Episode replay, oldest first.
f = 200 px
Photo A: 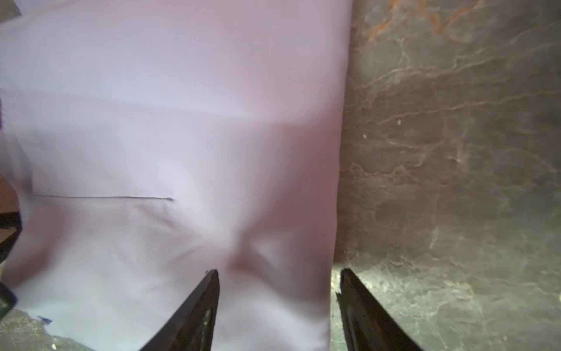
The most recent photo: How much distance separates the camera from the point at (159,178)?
10.2 cm
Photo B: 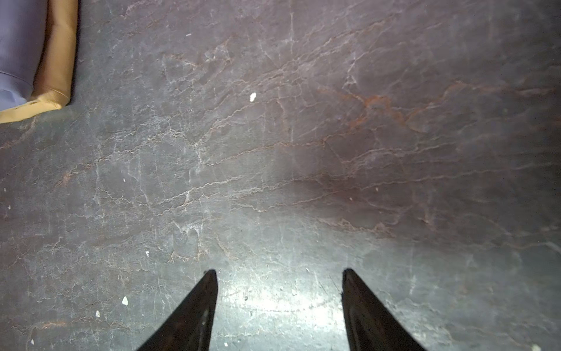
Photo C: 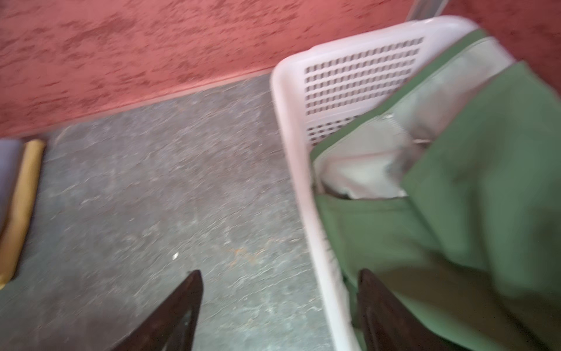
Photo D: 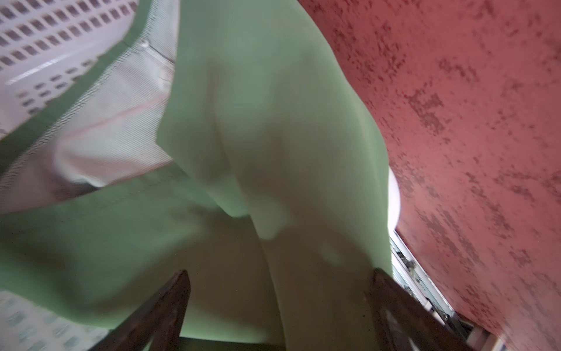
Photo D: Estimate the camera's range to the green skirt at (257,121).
13.9 cm
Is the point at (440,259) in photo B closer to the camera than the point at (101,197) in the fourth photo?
yes
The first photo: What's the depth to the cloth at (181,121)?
9.7 cm
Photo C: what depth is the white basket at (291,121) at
23.3 cm
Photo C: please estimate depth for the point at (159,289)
28.2 cm
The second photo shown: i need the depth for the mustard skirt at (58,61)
23.7 cm
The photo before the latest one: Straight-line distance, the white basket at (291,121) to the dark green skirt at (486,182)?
20.8 cm
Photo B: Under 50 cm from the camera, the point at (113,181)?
yes
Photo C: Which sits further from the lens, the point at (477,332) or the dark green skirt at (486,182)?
the dark green skirt at (486,182)
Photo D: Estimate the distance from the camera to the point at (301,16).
14.1 cm
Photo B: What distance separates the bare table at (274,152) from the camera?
16.3 cm
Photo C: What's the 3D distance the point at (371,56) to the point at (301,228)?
24.7 cm
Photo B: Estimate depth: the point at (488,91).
12.0 cm
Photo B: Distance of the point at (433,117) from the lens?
12.8 cm
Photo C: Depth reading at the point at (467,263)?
20.5 cm
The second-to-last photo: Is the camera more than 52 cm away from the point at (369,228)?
no
